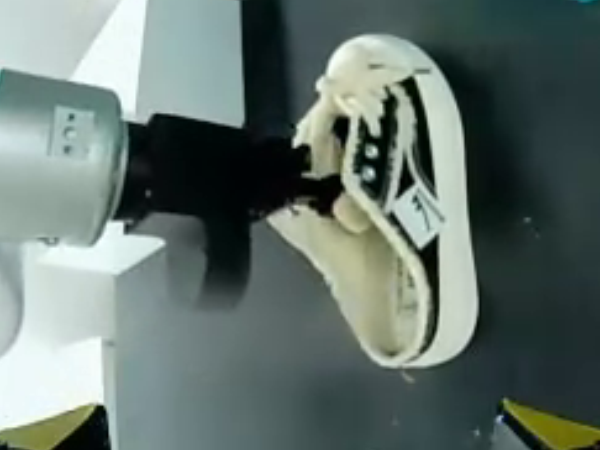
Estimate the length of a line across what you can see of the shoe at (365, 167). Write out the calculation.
Physical span ≈ 22.8 cm
Opposite edges: (354, 39), (383, 364)
Span in pixels = √((383 − 354)² + (364 − 39)²) = 326 px
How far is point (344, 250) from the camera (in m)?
0.36
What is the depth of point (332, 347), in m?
0.44
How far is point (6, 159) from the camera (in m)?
0.22
